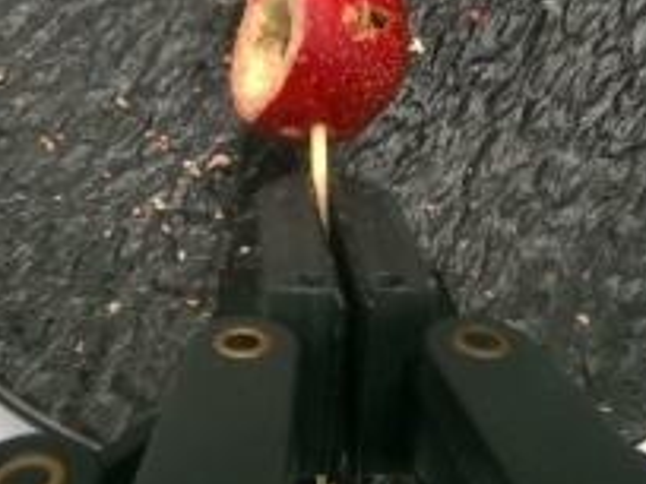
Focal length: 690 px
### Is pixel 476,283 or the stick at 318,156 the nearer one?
stick at 318,156

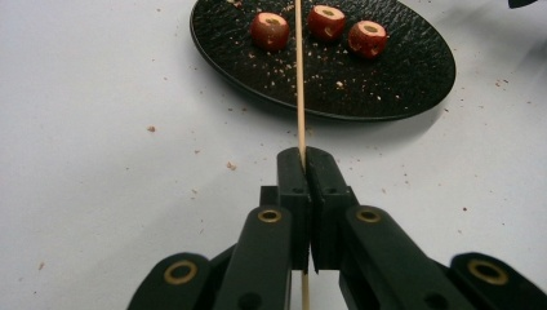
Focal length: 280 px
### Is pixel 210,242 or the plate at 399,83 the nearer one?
pixel 210,242

